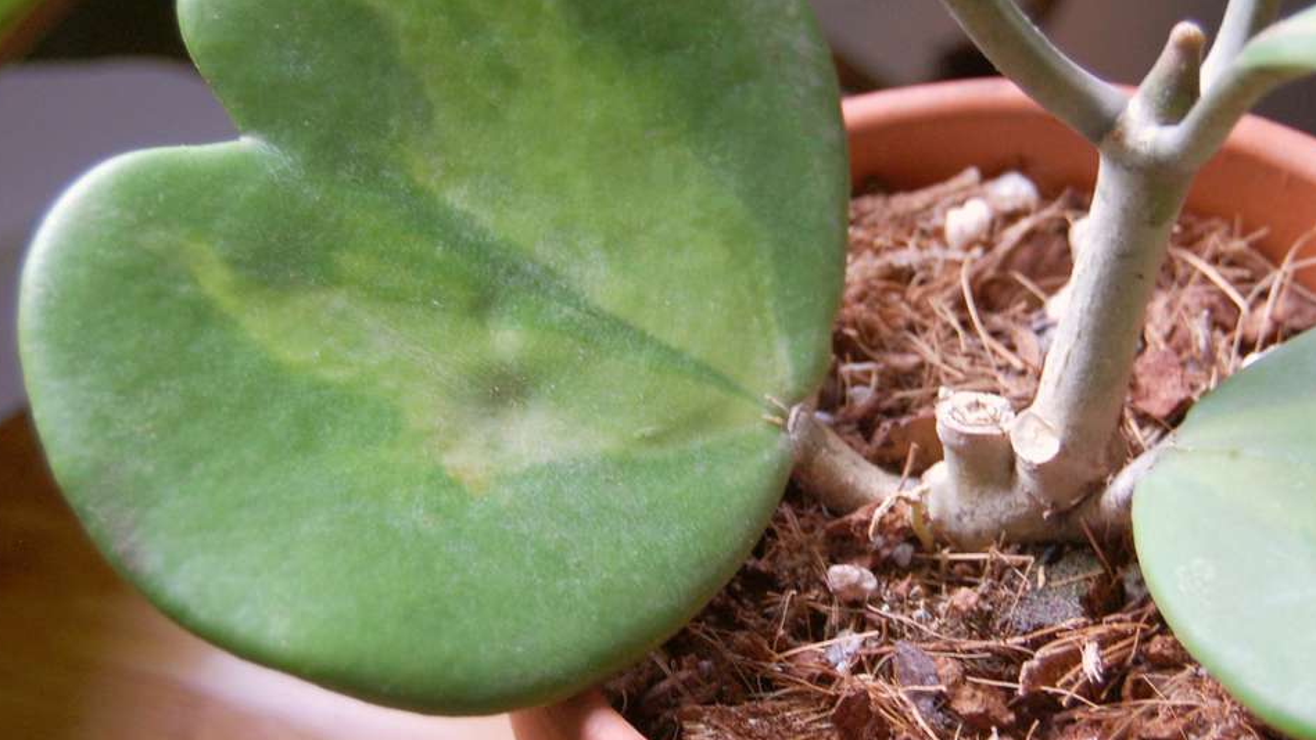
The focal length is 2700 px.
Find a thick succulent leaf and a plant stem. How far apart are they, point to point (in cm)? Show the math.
Thick succulent leaf: at (444, 282), depth ≈ 22.3 cm
Plant stem: at (1110, 290), depth ≈ 22.0 cm
Offset across the image ≈ 5.5 cm
Depth offset = 22.3 − 22.0 = 0.3 cm
Distance = √(offset across the image² + depth offset²) = √(5.5² + 0.3²) = 5.5 cm
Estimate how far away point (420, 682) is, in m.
0.20
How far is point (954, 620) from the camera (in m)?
0.23
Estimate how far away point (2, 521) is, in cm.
33.8
